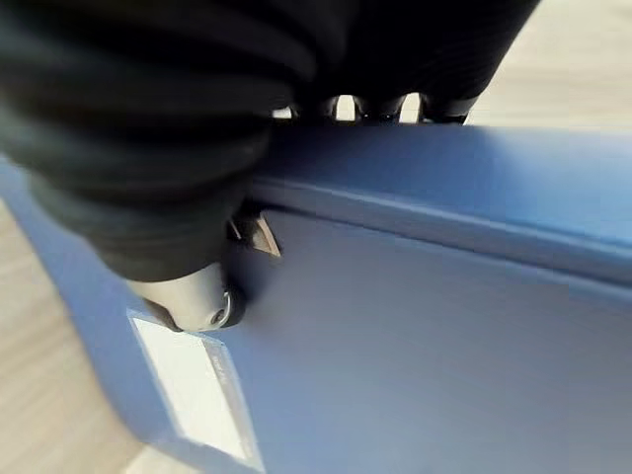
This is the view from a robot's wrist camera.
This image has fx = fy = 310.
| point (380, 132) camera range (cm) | 9.2 |
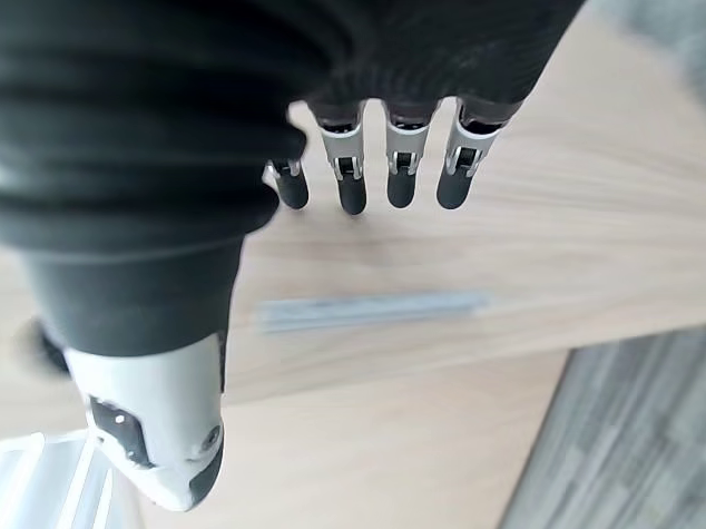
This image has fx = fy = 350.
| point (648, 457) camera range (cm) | 67.4 |
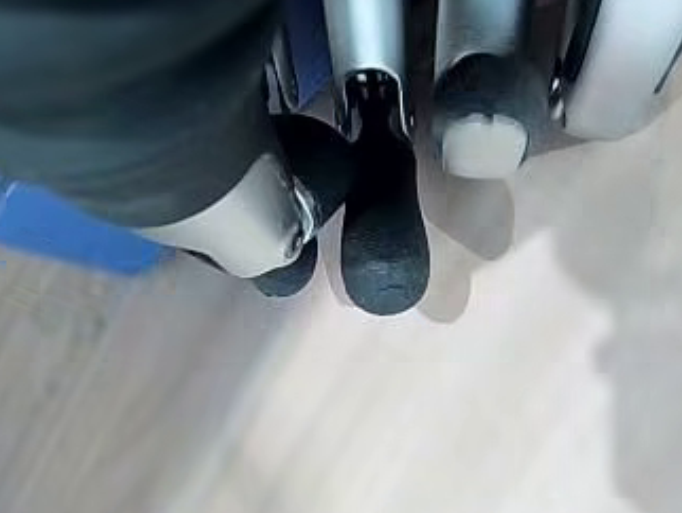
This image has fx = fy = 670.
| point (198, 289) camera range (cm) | 25.1 |
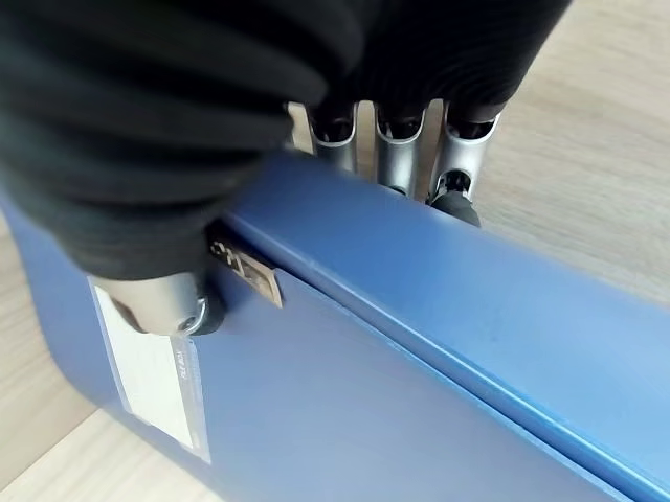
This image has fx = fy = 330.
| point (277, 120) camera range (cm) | 6.1 |
